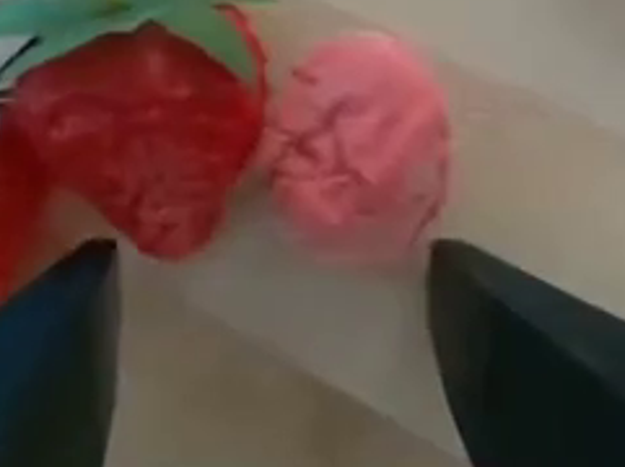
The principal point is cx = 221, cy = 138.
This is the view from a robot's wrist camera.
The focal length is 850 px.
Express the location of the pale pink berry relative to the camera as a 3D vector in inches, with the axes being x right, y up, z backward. [0.7, -0.1, -4.0]
